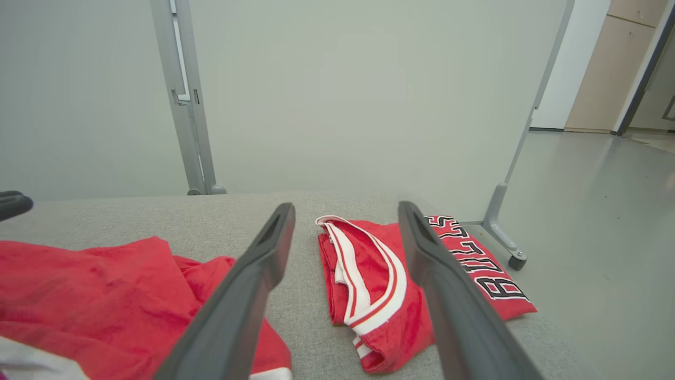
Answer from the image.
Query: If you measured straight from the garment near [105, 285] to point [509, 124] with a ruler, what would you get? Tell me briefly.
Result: Around 967 mm.
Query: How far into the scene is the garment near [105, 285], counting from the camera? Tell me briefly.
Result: 212 mm, roughly.
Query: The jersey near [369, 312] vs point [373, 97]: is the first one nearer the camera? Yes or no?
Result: yes
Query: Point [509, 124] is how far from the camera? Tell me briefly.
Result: 790 mm, roughly.
